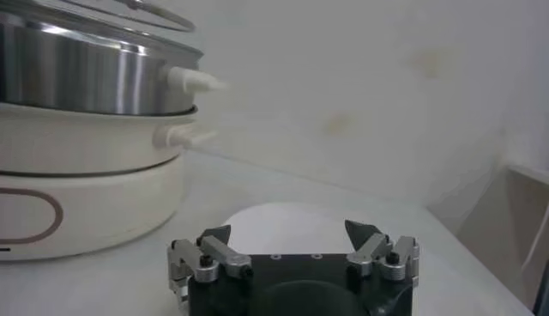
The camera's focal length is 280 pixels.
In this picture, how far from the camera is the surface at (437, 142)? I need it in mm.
640 mm
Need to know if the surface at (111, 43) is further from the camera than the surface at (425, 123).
No
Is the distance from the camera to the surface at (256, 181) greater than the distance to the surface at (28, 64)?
Yes
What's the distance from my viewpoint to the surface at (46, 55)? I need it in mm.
207 mm
